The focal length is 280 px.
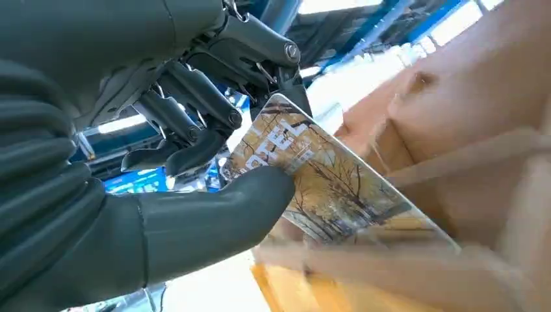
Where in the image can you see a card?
(325,176)

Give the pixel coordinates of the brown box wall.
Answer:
(468, 117)

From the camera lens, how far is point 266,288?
22.4 centimetres

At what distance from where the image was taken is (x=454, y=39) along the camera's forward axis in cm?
16.8

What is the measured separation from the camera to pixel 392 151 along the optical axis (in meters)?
0.168

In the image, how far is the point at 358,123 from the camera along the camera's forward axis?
0.859 feet

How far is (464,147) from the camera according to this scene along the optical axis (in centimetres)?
13.6
